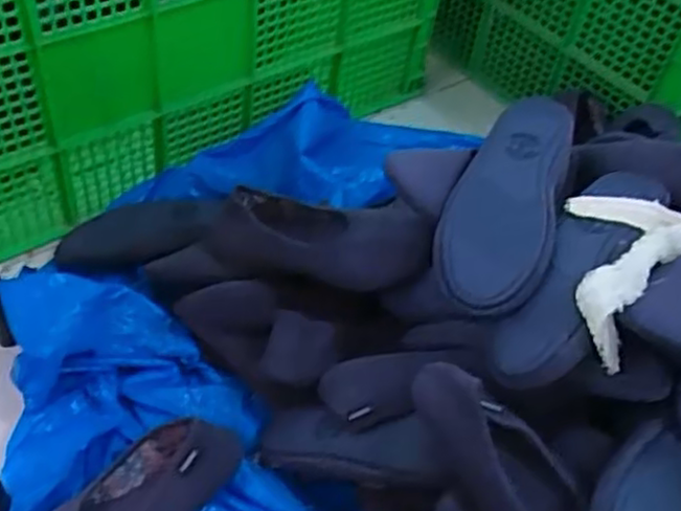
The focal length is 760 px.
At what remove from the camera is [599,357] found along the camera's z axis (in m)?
0.65

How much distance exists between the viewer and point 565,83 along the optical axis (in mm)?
1214

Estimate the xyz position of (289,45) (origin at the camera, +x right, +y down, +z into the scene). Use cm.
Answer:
(-7.3, -29.8, 107.8)

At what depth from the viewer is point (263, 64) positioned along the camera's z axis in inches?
41.90

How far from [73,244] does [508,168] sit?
0.58m

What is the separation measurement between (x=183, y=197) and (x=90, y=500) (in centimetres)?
42.4

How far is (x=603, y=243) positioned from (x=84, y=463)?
0.56 meters

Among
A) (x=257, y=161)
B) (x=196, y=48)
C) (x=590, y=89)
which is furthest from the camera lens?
(x=590, y=89)

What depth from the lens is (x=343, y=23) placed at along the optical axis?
43.83 inches

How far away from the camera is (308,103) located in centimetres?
108.8

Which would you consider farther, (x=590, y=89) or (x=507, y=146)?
(x=590, y=89)

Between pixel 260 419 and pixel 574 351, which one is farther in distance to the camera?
pixel 260 419

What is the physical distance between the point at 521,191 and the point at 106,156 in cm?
59.6

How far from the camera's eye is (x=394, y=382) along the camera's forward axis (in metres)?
0.74

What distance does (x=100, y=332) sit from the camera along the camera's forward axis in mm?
862

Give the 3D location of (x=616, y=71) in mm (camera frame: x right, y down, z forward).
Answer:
(406, -271, 1145)

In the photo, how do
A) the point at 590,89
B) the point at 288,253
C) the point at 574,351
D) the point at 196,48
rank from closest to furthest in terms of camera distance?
the point at 574,351, the point at 288,253, the point at 196,48, the point at 590,89

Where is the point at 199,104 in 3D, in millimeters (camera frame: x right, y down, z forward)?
(-192, -206, 1025)

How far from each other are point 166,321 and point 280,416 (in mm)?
180

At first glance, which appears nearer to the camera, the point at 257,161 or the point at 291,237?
the point at 291,237

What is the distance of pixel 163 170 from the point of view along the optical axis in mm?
1084

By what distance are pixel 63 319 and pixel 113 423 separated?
12.8cm

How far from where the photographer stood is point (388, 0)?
45.02 inches
